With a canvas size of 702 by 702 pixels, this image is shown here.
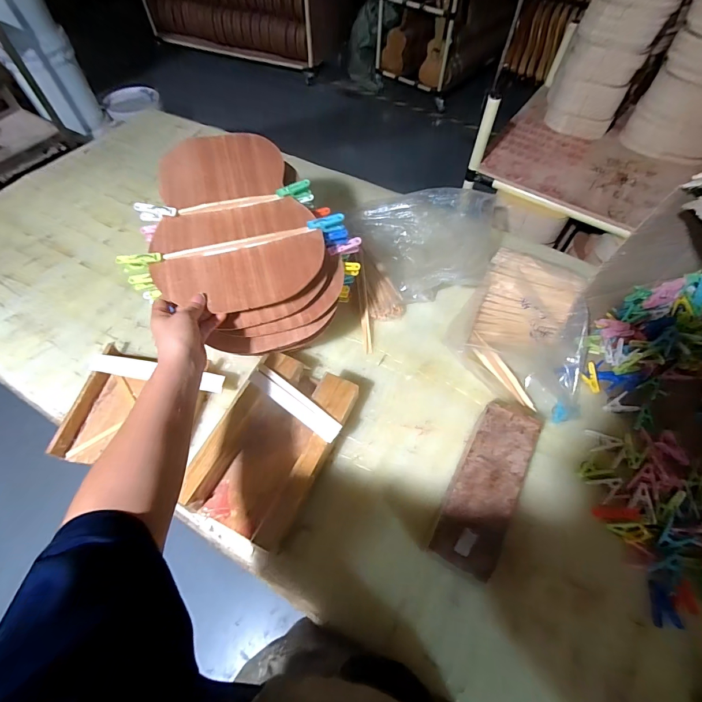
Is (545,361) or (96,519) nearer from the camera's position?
(96,519)

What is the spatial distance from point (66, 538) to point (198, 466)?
244 millimetres

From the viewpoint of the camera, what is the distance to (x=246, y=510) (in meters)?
0.554

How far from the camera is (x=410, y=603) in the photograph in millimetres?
500

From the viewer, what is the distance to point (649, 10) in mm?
854

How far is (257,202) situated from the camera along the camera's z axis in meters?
0.571

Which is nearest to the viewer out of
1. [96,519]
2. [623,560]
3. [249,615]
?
[96,519]

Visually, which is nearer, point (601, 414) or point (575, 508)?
point (575, 508)

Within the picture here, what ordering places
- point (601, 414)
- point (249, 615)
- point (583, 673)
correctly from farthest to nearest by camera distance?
point (249, 615) → point (601, 414) → point (583, 673)

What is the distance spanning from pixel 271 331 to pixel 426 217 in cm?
49.0

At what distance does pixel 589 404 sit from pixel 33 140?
2.311 meters

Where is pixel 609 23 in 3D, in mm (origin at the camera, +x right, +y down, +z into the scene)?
(628, -794, 886)

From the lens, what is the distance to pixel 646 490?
1.816ft

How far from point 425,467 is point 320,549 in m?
0.202

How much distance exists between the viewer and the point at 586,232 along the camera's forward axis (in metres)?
1.153

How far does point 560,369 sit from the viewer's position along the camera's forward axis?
2.131 feet

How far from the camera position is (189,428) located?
0.418 metres

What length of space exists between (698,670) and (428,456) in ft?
1.348

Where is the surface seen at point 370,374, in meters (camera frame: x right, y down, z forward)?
(0.037, 0.044, 0.680)

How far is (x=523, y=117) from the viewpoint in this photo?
1.121 m

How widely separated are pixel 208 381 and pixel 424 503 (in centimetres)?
40.0

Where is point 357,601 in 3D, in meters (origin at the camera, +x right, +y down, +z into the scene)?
(0.009, 0.341, 0.498)

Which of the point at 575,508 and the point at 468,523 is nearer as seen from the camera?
the point at 468,523
